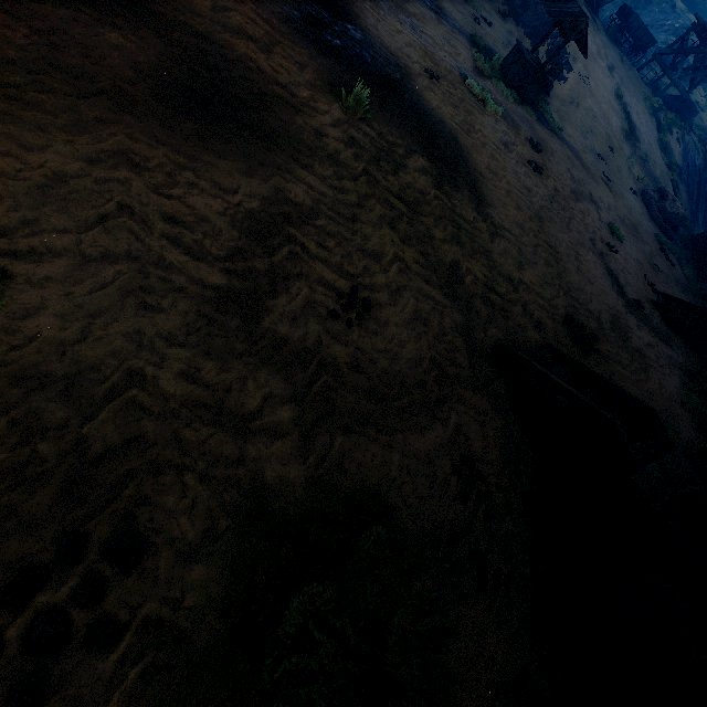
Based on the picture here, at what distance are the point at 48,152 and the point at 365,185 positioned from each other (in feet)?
10.5

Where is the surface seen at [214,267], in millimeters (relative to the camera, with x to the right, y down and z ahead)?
(-1153, -712, 2939)

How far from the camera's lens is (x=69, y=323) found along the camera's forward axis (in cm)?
221

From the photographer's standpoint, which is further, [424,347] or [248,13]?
[248,13]

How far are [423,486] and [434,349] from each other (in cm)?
153

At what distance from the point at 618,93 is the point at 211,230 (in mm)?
27686

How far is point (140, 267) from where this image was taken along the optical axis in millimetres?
2611

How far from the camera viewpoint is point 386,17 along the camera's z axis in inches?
309

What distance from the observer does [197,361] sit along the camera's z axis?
99.1 inches

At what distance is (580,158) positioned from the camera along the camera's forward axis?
13391 millimetres

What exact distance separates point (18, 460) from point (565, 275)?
832 cm

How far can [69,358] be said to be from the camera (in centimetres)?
214

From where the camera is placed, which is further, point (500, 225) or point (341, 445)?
point (500, 225)

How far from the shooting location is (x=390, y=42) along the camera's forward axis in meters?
7.34

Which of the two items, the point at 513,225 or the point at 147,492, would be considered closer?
the point at 147,492

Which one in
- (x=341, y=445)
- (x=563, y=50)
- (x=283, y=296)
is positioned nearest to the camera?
(x=341, y=445)

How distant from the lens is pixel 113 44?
11.2ft

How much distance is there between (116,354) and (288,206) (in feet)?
7.48

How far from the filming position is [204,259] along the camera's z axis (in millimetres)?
2930

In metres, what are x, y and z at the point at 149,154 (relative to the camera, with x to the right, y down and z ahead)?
(-1.77, -1.74, 3.08)

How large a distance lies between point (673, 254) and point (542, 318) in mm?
15329

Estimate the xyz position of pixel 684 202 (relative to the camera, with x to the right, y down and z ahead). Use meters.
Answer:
(22.36, -10.19, 23.89)

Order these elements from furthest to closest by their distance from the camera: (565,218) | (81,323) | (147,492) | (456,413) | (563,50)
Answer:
(563,50), (565,218), (456,413), (81,323), (147,492)
